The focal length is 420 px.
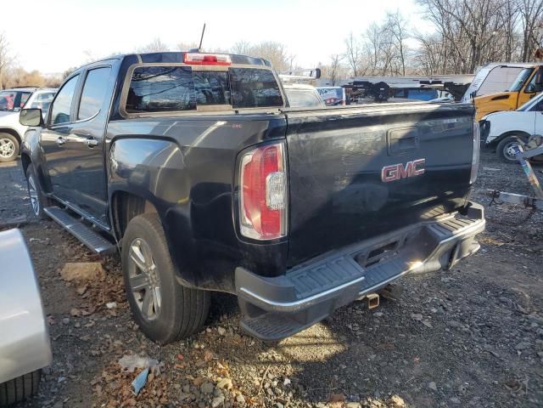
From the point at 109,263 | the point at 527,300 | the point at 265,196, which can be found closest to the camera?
the point at 265,196

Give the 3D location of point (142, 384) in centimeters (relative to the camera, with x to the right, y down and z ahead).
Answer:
(-79, 110, 257)

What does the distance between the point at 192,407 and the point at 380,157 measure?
1822mm

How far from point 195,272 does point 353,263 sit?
903 mm

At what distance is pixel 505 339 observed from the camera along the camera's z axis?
3062mm

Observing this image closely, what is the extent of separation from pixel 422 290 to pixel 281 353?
1.58 m

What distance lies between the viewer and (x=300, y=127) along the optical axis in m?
2.12

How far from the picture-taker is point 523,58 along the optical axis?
31.9m

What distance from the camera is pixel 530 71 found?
43.2 ft

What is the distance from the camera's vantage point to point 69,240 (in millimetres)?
5133

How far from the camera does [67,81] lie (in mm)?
4625

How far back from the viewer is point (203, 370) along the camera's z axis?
2.73m

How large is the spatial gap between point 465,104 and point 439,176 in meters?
0.62

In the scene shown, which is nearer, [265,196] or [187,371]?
[265,196]

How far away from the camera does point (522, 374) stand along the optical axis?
2.70 metres

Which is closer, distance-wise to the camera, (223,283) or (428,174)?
(223,283)

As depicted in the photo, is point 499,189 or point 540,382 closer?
point 540,382

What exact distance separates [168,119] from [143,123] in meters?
0.28

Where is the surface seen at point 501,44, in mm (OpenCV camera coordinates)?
(18442, -12783, 33938)

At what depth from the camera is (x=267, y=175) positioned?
205 centimetres

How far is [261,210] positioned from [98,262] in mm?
2959

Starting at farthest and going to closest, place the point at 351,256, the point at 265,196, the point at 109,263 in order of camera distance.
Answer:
the point at 109,263 > the point at 351,256 > the point at 265,196

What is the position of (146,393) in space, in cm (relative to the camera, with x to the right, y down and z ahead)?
(-75, 113, 253)
